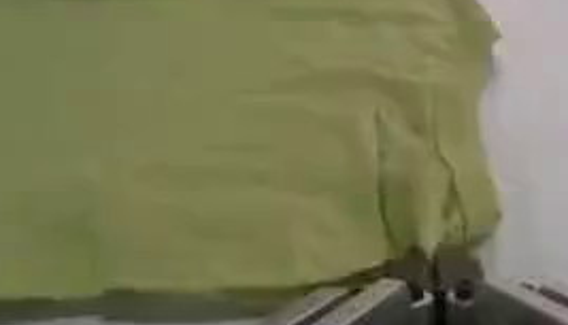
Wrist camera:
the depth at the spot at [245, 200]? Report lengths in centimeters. ~28.7 cm.
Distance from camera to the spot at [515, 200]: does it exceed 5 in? Yes.
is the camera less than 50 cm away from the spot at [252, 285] Yes.
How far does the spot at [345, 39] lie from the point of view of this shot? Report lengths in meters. ~0.390 m.
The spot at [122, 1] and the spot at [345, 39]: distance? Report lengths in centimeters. ~18.0 cm.
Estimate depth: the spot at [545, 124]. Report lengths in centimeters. ~29.4 cm.
